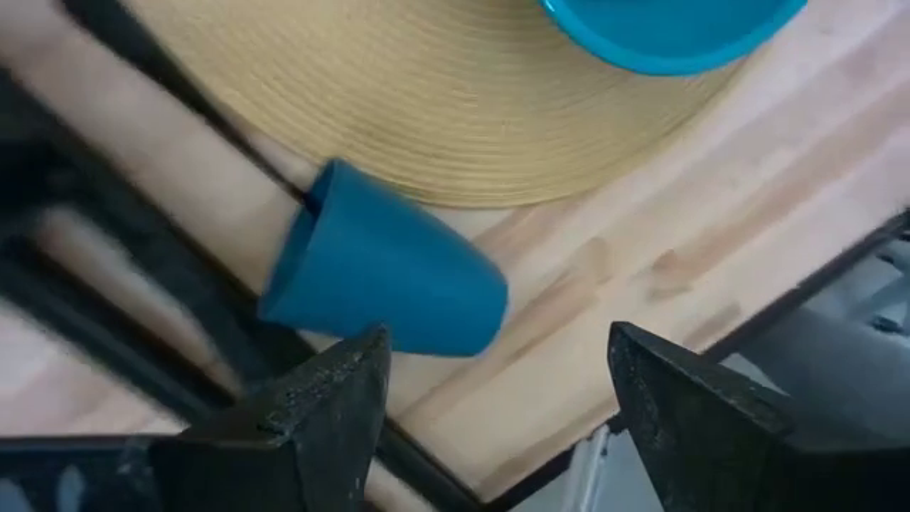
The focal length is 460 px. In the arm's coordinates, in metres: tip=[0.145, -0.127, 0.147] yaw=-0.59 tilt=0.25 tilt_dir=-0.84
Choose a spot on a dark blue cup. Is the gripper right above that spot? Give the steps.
Dark blue cup: pixel (377, 265)
Where the gripper would land: (418, 201)
Error right in the image ≈ -0.023 m
Error up in the image ≈ -0.016 m
Image right, in the arm's axes = (cos(yaw), sin(yaw)) = (cos(-0.59), sin(-0.59)) = (0.831, -0.556)
Image up, in the arm's axes = (-sin(yaw), cos(yaw)) = (0.556, 0.831)
Move = error right × image right + error up × image up = -0.023 × (0.831, -0.556) + (-0.016) × (0.556, 0.831) = (-0.028, -0.001) m
Goal = tip + move = (0.145, -0.127) + (-0.028, -0.001) = (0.117, -0.128) m
Distance to move = √((-0.028)² + (-0.001)²) = 0.028 m
Lined up (within 0.02 m)? 0.028 ≥ 0.02, so no
